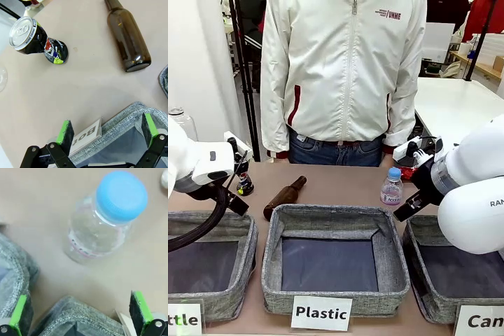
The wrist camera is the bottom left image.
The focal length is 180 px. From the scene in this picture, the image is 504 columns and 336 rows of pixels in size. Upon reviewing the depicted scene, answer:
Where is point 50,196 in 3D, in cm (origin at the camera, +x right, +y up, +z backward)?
(-5.1, 8.4, -26.0)

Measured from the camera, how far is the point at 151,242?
284mm

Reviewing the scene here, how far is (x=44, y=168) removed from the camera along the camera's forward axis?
0.263m

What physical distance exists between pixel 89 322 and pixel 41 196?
0.191m

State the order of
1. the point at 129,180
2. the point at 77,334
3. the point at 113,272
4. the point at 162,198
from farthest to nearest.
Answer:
the point at 162,198, the point at 113,272, the point at 77,334, the point at 129,180

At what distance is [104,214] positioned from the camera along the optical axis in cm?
11.0

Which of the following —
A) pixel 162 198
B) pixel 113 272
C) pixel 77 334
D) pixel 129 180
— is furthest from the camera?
pixel 162 198

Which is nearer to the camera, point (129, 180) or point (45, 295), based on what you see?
point (129, 180)

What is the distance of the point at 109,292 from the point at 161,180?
0.764 ft

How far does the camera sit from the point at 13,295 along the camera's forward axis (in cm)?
13.8

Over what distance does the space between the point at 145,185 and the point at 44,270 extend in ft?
0.756

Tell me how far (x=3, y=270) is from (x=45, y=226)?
0.290 feet

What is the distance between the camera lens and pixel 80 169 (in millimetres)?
275

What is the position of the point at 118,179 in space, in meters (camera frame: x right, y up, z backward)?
(0.021, 0.043, -0.100)

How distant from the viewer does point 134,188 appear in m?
0.100

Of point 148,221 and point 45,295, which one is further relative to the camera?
point 148,221

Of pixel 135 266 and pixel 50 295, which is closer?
pixel 50 295

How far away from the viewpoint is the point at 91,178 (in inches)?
10.88

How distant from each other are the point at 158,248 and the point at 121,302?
0.360ft

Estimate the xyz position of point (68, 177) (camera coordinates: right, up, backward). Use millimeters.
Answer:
(-24, 120, -269)

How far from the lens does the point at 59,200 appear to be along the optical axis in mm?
262

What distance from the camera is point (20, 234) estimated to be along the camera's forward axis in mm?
245
